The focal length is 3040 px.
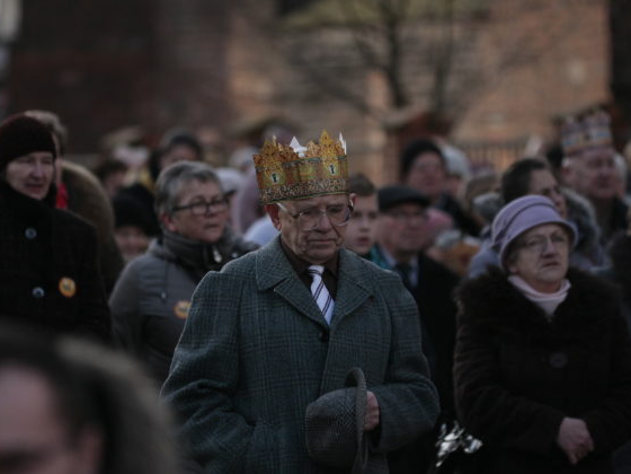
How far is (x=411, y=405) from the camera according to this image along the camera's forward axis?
10541mm

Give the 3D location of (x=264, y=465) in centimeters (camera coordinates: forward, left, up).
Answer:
(1016, 17, -76)

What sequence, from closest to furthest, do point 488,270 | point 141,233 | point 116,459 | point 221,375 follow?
1. point 116,459
2. point 221,375
3. point 488,270
4. point 141,233

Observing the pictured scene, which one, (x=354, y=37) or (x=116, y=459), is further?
(x=354, y=37)

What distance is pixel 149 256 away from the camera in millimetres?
14255

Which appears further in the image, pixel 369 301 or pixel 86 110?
pixel 86 110

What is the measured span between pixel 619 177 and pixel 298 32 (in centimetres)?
3698

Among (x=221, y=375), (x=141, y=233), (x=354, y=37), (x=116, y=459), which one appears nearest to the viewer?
(x=116, y=459)

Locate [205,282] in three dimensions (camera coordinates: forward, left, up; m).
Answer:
(10.62, 0.38, -0.16)

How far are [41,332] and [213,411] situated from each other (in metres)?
5.19

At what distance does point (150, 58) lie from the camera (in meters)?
56.6

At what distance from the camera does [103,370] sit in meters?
4.99

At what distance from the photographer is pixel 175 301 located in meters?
13.9

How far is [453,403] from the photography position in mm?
14987

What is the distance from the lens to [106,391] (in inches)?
197

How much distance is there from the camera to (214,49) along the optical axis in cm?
5521

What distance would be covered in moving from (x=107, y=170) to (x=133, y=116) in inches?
1211

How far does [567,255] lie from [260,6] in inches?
1697

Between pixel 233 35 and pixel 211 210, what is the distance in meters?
41.1

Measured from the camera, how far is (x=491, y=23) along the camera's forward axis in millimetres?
52826

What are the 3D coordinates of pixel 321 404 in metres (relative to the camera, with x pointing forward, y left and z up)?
(9.93, -0.02, -0.55)

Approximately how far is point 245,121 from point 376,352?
41524 mm

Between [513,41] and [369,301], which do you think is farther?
[513,41]
